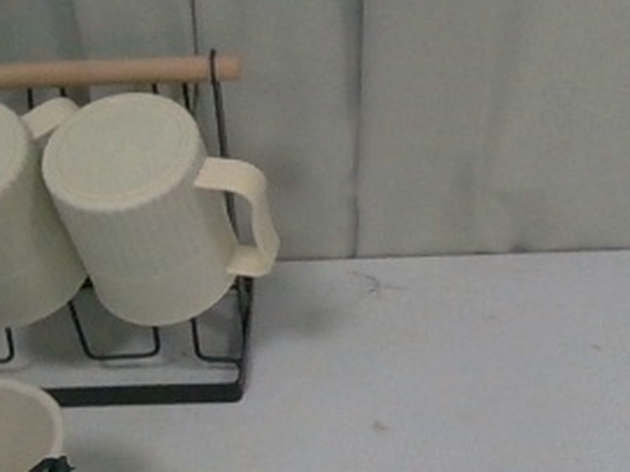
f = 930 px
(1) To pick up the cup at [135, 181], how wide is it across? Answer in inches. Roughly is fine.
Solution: Roughly 3in
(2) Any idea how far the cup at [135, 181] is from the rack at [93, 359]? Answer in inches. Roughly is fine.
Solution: Roughly 6in
